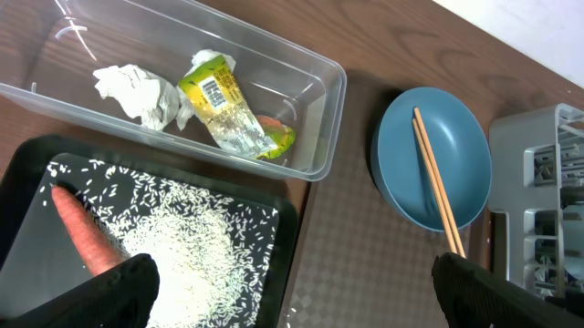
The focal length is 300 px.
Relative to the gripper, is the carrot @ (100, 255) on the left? yes
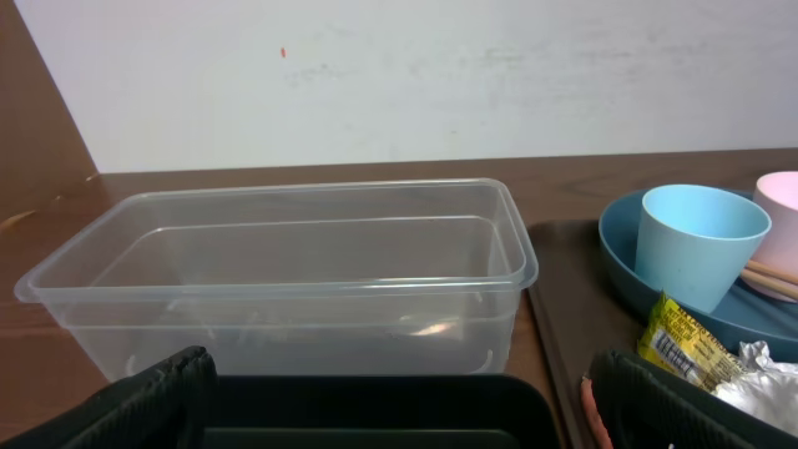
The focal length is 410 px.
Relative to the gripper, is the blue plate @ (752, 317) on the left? no
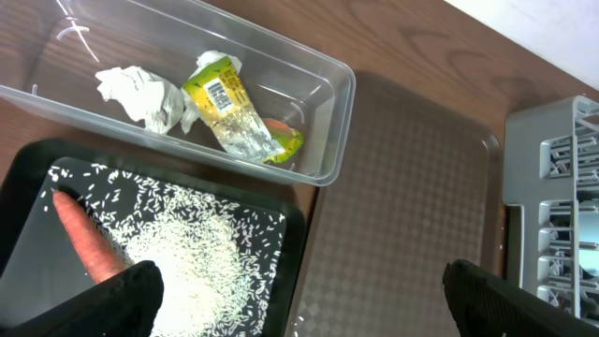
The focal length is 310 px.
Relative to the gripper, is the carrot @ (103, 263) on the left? yes
